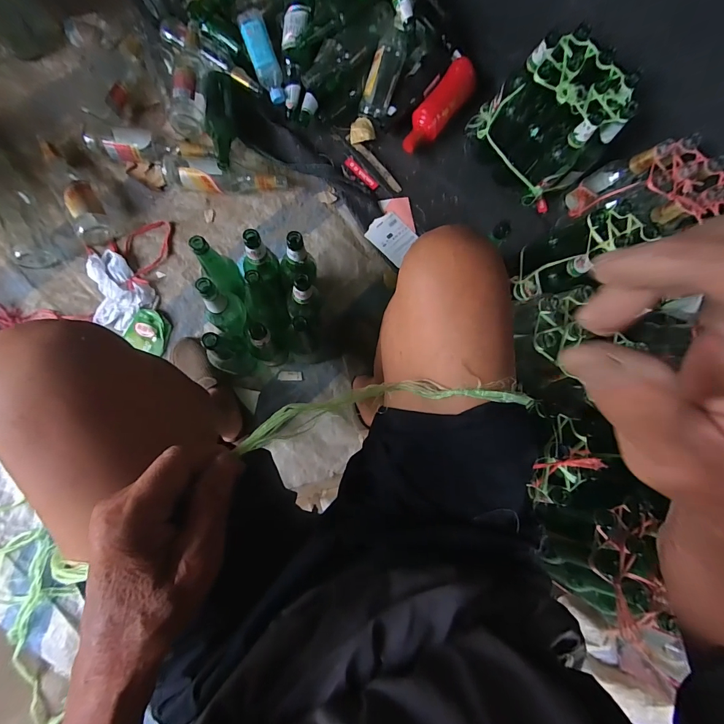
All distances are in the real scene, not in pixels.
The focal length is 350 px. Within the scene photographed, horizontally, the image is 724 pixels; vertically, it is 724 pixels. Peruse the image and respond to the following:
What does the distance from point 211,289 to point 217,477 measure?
410 mm

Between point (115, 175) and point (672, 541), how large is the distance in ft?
3.804

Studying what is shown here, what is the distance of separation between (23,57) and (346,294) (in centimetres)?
100.8

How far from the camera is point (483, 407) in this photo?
348mm

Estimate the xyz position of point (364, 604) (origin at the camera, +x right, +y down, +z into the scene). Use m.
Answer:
(0.002, 0.212, 0.310)

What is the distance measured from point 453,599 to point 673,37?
3.660 ft

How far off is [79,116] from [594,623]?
1675 mm

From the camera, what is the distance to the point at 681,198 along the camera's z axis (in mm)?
733

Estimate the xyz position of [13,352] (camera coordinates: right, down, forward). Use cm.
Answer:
(-25.5, -0.7, 25.9)

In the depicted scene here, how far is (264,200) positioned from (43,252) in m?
0.504

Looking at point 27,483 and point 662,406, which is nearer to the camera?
point 662,406

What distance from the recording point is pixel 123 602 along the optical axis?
19.2cm

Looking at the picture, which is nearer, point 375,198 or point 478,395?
point 478,395

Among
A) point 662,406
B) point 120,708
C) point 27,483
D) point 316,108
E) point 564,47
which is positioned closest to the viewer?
point 662,406

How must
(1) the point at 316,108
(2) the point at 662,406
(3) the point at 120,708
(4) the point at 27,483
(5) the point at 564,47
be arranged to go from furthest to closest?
(1) the point at 316,108 > (5) the point at 564,47 > (4) the point at 27,483 > (3) the point at 120,708 > (2) the point at 662,406

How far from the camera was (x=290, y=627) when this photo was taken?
308 mm

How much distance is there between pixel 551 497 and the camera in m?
0.579

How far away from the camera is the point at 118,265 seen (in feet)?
2.618

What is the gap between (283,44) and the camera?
0.891m

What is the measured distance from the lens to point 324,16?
86.8cm

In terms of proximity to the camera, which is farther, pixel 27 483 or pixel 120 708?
pixel 27 483

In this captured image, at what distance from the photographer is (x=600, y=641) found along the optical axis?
75.3cm

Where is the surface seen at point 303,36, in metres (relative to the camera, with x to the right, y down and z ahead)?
(-0.144, -0.799, 0.870)
